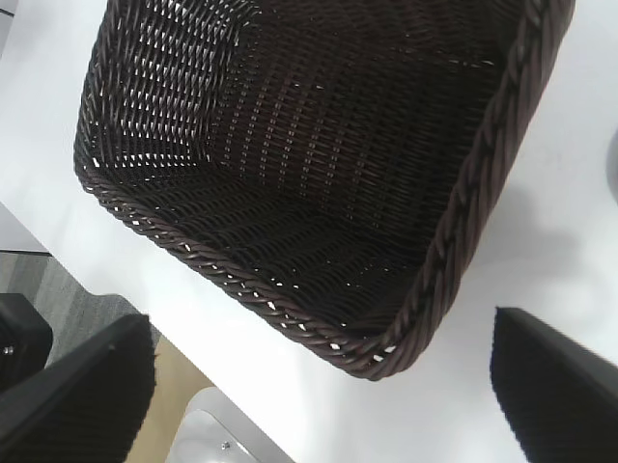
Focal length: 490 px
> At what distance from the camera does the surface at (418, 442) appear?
28.8 centimetres or so.
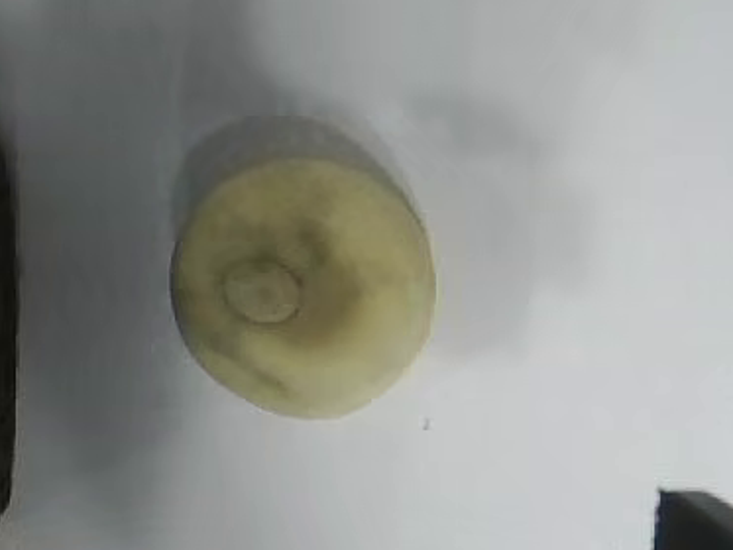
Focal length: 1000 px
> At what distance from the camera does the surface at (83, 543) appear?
25.7 centimetres or so.
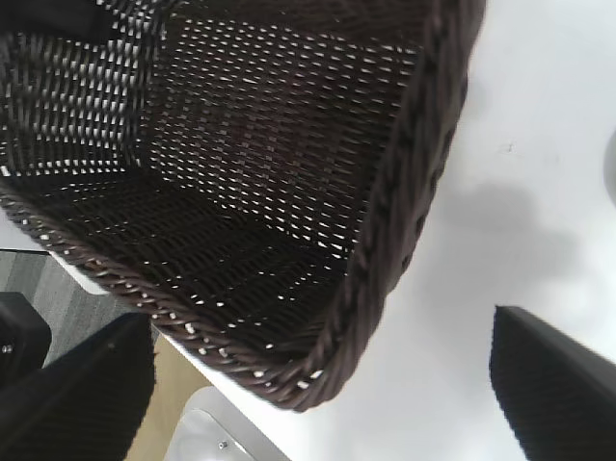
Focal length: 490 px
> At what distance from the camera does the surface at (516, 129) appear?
28.5 centimetres or so.
